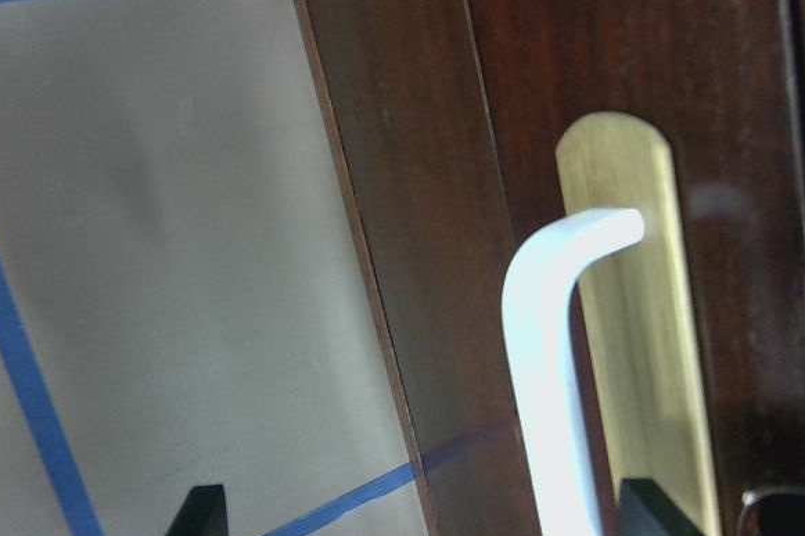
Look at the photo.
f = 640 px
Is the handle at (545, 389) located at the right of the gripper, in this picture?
Yes

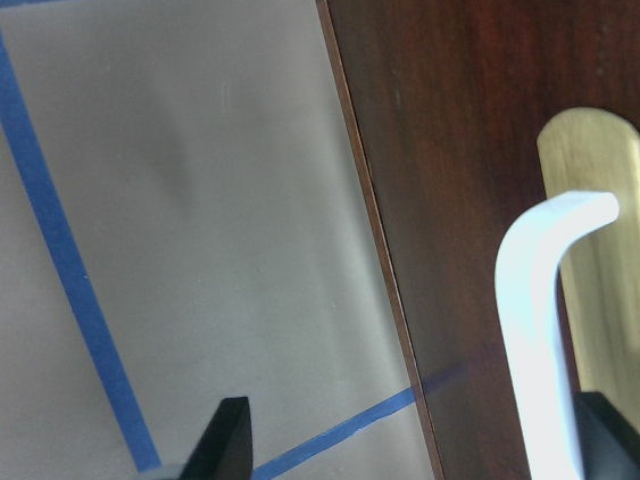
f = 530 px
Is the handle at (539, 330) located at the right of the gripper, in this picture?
Yes

